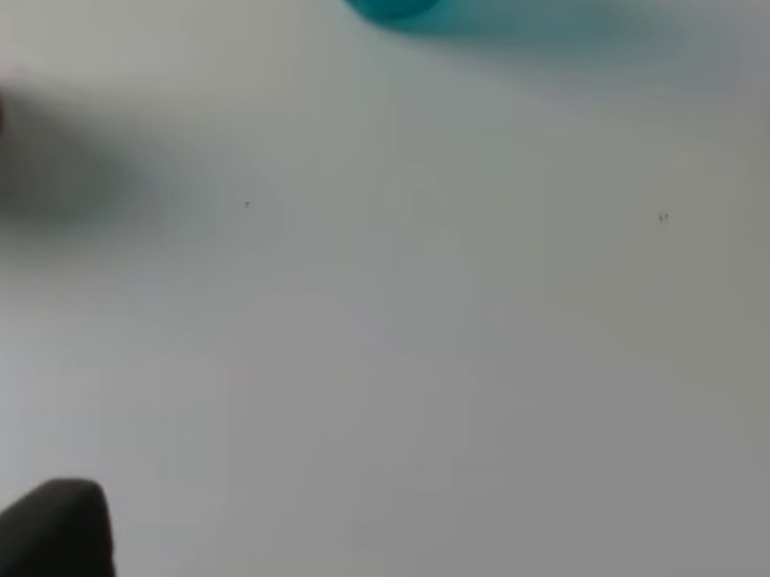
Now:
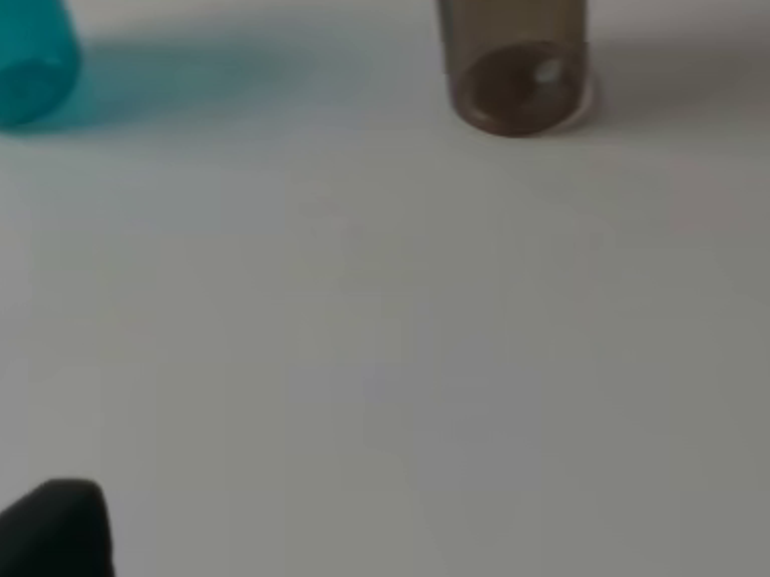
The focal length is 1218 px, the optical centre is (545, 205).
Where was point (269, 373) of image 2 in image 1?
[538, 314]
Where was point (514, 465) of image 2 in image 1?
[743, 482]
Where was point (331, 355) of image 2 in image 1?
[599, 317]
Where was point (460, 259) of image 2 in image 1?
[745, 265]
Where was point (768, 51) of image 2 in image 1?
out of view
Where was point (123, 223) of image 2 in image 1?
[447, 133]
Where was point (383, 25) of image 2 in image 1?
[736, 14]
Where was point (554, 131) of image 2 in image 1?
out of view
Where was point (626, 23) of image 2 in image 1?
out of view
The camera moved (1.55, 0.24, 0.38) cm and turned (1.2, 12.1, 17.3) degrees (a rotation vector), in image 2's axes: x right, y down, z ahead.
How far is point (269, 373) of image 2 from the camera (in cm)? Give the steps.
Same point in image 1: (538, 314)
Lens distortion: small
With the camera's turn undone = (538, 314) rotated by (-1.2, -12.1, -17.3) degrees = (318, 378)
Shift in x = 318 - 269 = 49 px
Pixels from centre = 318 - 545 = -227 px
Depth = (focal length · move right - pixels from centre · move ahead) / shift = (1218 · 1.55 - (-227) · 0.38) / 49 = (1887.9 - (-86.26)) / 49 = 1974.16 / 49 = 40.3 cm
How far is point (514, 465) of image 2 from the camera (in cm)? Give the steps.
Same point in image 1: (743, 482)
Lens distortion: small
With the camera's turn undone = (743, 482) rotated by (-1.2, -12.1, -17.3) degrees = (564, 471)
Shift in x = 564 - 514 = 50 px
Pixels from centre = 564 - 545 = 19 px
Depth = (focal length · move right - pixels from centre · move ahead) / shift = (1218 · 1.55 - 19 · 0.38) / 50 = (1887.9 - 7.22) / 50 = 1880.68 / 50 = 37.6 cm
